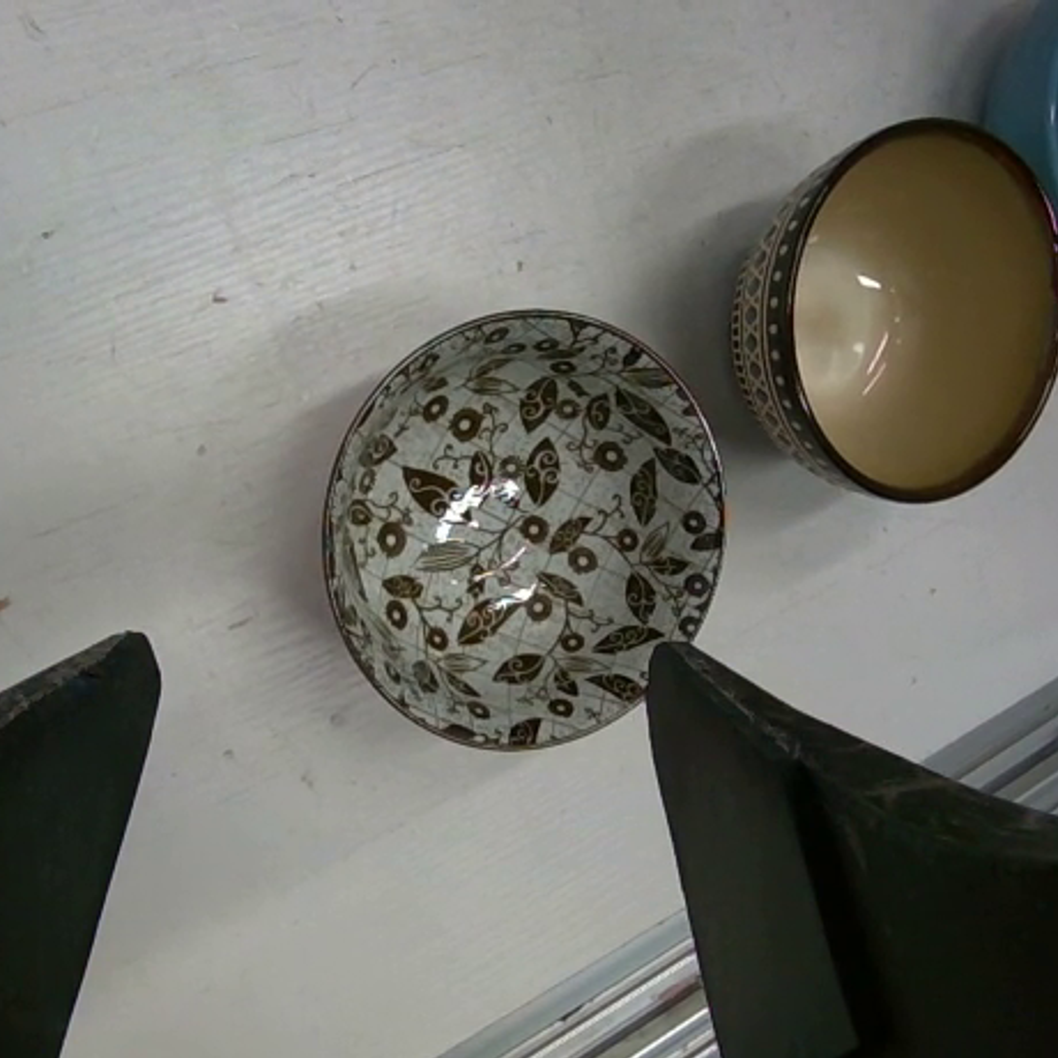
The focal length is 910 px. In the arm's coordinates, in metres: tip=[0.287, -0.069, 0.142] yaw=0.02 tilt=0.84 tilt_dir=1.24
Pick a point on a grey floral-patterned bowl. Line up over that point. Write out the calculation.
Grey floral-patterned bowl: at (525, 507)
Spot straight below the gripper: (261, 570)
Offset right in the image ~ 0.081 m
Offset up in the image ~ 0.018 m
Image right, in the arm's axes = (cos(yaw), sin(yaw)) = (cos(0.02), sin(0.02)) = (1.000, 0.020)
Image up, in the arm's axes = (-sin(yaw), cos(yaw)) = (-0.020, 1.000)
Move = offset right * image right + offset up * image up = 0.081 * (1.000, 0.020) + 0.018 * (-0.020, 1.000) = (0.081, 0.020) m
Goal = tip + move = (0.287, -0.069) + (0.081, 0.020) = (0.368, -0.049) m
Distance to move = sqrt(0.081**2 + 0.020**2) = 0.083 m
Lined up before moving (within 0.02 m)? 0.083 >= 0.02, so no
